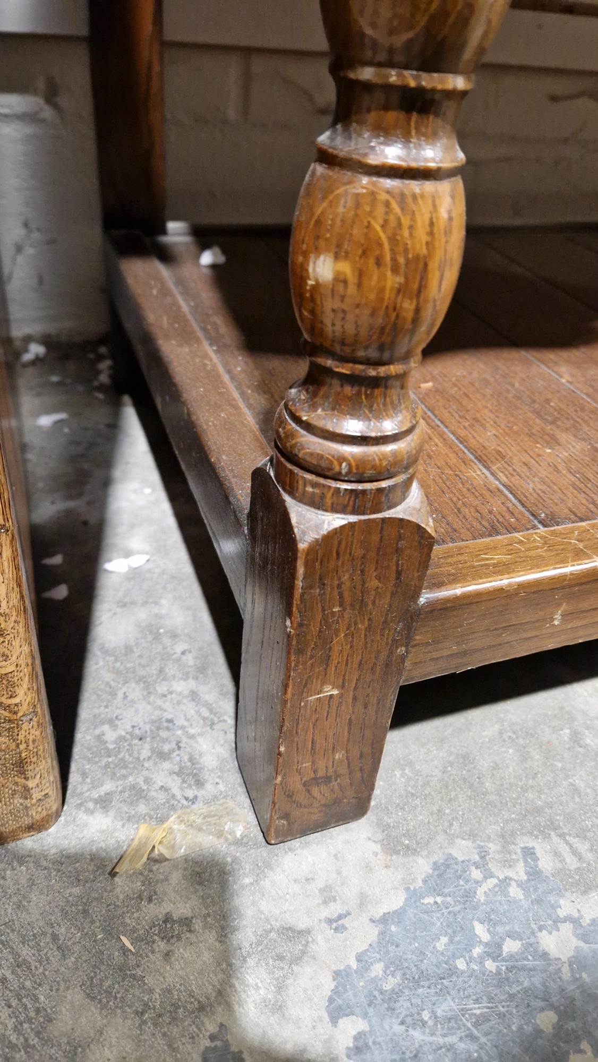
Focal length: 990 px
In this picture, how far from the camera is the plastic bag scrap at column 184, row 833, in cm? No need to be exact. about 48 centimeters
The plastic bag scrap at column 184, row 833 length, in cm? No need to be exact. about 7 centimeters
